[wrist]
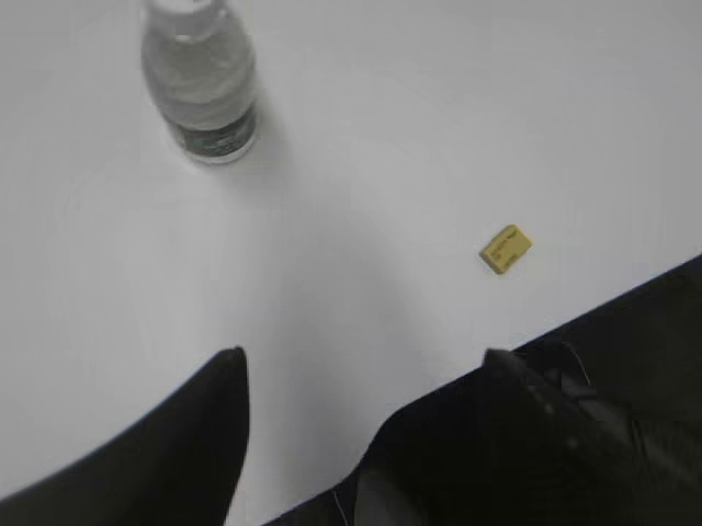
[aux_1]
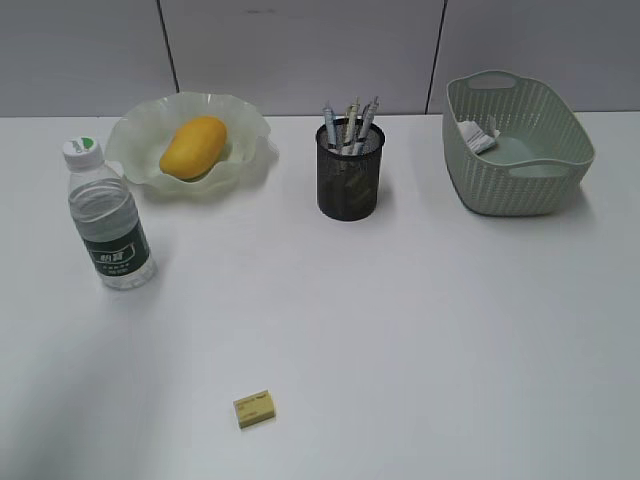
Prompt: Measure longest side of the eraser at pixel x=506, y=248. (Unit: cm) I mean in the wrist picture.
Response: Approx. 3.4 centimetres.

